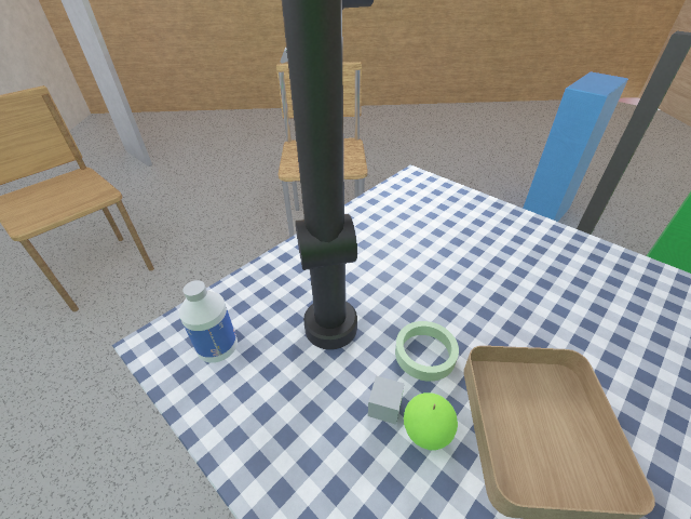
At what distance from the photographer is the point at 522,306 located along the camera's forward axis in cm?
68.3

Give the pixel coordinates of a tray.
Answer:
[551,437]

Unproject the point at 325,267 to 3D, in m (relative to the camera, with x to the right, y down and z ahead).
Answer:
(-0.028, 0.011, 0.519)

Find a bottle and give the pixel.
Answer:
[207, 322]

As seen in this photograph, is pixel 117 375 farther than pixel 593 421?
Yes

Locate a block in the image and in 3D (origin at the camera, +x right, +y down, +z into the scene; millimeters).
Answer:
(385, 399), at (55, 190, 509)

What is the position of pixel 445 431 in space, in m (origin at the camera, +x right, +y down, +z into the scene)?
(0.123, 0.213, 0.464)

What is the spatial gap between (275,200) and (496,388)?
2131mm

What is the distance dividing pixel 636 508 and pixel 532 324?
27.7 cm

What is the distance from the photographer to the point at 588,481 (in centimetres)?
46.6

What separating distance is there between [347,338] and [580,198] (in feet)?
8.069

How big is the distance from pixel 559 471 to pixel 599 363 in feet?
0.670

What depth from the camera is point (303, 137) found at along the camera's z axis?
394 millimetres

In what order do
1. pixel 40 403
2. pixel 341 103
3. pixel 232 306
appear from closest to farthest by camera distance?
pixel 341 103 → pixel 232 306 → pixel 40 403

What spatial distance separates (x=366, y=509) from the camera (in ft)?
1.474

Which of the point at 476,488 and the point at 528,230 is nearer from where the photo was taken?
the point at 476,488

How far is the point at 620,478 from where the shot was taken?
18.41 inches

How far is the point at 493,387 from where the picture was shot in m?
0.561

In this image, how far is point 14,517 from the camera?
116.6 cm

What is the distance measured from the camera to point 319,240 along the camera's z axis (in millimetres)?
486
